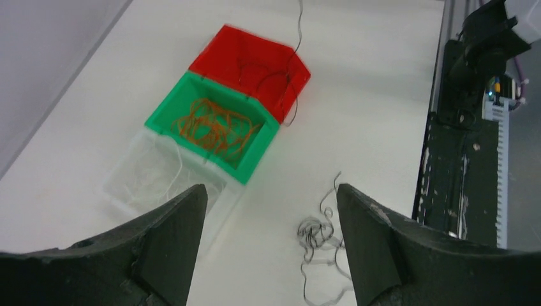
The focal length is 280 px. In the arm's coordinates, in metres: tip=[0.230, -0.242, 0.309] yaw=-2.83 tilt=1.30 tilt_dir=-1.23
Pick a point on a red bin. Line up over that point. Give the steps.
Red bin: pixel (252, 64)
Spot straight below the gripper: (292, 244)
Error right in the image ≈ -0.066 m
Error up in the image ≈ 0.337 m
Image right, in the arm's axes = (cos(yaw), sin(yaw)) = (cos(-2.83), sin(-2.83)) = (-0.952, -0.307)
Image up, in the arm's axes = (-sin(yaw), cos(yaw)) = (0.307, -0.952)
Move = error right * image right + error up * image up = -0.066 * (-0.952, -0.307) + 0.337 * (0.307, -0.952) = (0.166, -0.301) m
Goal = tip + move = (0.230, -0.242) + (0.166, -0.301) = (0.396, -0.543) m
Length of the move = sqrt(0.166^2 + (-0.301)^2) = 0.344 m
Already lined up (within 0.02 m)? 0.344 >= 0.02, so no
